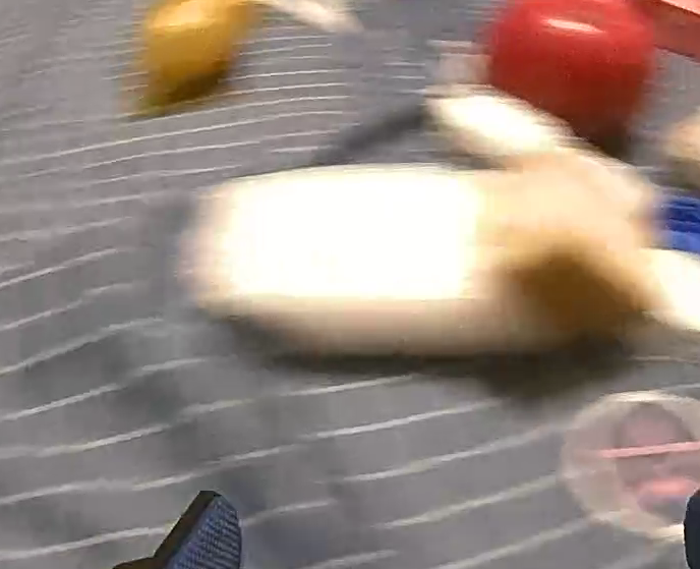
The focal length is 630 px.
- viewer distance to the surface at [293, 447]: 13.4 cm
- measured depth of the tissue at [347, 255]: 14.4 cm
- the surface at [237, 378] distance from lens: 14.6 cm
- depth at the surface at [375, 522]: 12.2 cm
